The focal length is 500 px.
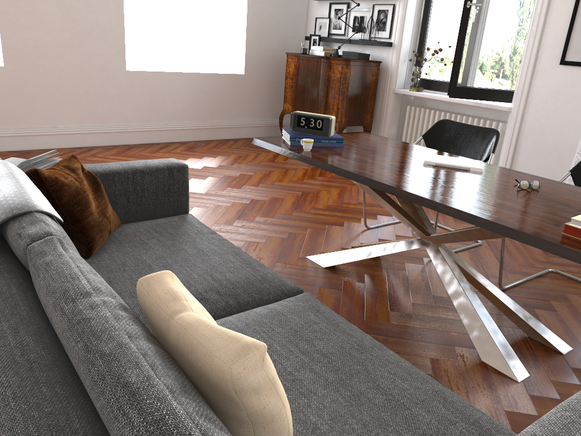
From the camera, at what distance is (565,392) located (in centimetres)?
221

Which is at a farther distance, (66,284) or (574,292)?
(574,292)

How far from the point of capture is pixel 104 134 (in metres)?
6.01

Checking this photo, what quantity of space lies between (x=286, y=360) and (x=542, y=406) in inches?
47.8

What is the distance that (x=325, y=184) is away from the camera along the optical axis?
17.0 feet

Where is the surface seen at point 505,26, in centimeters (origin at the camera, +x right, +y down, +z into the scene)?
(211, -198, 494)

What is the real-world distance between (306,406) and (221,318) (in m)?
0.62

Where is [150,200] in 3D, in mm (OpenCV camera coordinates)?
(-782, -157, 2801)

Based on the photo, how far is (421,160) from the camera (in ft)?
9.67

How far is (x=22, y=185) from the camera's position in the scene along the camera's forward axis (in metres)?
1.78

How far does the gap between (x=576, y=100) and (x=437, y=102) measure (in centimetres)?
183

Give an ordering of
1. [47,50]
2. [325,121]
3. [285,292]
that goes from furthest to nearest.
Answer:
[47,50], [325,121], [285,292]

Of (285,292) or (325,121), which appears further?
(325,121)

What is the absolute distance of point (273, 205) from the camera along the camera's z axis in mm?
4372

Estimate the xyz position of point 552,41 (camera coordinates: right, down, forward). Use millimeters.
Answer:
(2387, -1711, 4585)

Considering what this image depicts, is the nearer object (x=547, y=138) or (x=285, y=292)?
(x=285, y=292)

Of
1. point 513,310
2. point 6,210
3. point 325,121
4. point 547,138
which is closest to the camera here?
point 6,210

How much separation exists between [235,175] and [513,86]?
2.98 m

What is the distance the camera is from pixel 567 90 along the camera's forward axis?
4547mm

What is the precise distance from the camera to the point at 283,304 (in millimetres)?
1995

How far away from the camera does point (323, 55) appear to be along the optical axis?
6391mm

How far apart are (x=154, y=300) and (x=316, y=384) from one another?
24.3 inches

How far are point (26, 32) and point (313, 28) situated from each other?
369 cm
